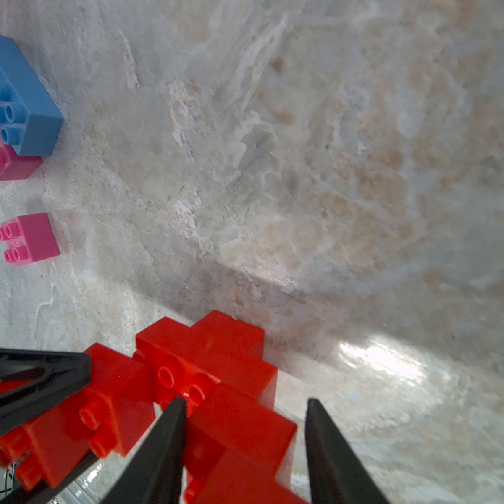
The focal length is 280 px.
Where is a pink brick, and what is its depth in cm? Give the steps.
Location: (26, 233)
Edge pixels: (7, 245), (52, 231)
Span in pixels = √((52 - 7)² + (245 - 231)²) = 47 px
True span ≈ 3.4 cm
Distance from the camera = focal length × true span / span in pixels = 280 × 3.4 / 47 = 20.3 cm
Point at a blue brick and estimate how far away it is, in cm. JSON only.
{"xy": [9, 88], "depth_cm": 16.2}
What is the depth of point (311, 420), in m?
0.085
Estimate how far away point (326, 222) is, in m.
0.112
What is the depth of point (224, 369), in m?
0.112
